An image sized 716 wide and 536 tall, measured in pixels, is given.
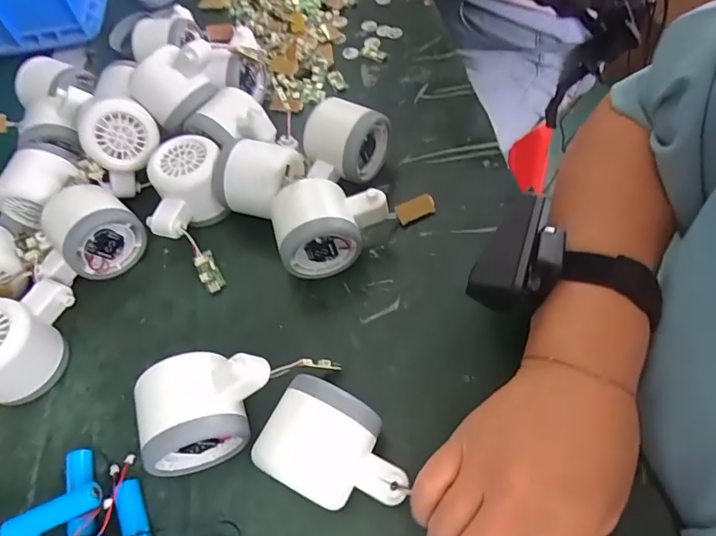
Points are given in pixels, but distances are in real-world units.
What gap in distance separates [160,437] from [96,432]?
9.3 centimetres

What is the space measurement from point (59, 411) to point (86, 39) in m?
0.432

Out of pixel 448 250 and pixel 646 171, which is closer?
pixel 646 171

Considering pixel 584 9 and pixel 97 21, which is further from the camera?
pixel 584 9

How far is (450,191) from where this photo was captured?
38.4 centimetres

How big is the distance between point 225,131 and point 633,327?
0.319 metres

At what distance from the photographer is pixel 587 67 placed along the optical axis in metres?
0.684

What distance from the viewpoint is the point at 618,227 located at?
1.025ft

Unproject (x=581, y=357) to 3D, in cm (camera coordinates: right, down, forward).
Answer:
(11.3, 4.5, 23.4)

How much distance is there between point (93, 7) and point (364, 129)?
41.9 centimetres

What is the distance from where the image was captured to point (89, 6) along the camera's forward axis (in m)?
0.544

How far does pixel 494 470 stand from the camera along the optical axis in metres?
0.219

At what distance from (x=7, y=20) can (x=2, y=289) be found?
34.7cm

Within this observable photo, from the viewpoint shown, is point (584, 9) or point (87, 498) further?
point (584, 9)

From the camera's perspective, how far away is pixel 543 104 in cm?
72.3

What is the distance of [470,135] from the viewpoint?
16.21 inches

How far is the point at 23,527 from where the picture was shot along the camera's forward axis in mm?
261

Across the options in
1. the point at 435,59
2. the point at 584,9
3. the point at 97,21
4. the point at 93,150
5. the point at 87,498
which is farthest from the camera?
the point at 584,9

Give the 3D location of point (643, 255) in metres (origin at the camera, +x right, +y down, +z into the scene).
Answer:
(0.189, -0.008, 0.306)

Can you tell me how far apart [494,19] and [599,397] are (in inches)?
24.37

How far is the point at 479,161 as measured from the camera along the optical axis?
0.400 m

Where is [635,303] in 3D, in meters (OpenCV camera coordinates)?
(0.149, 0.019, 0.248)

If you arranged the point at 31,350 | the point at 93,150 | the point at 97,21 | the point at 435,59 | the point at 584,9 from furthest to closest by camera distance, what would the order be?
the point at 584,9 > the point at 97,21 > the point at 435,59 > the point at 93,150 > the point at 31,350
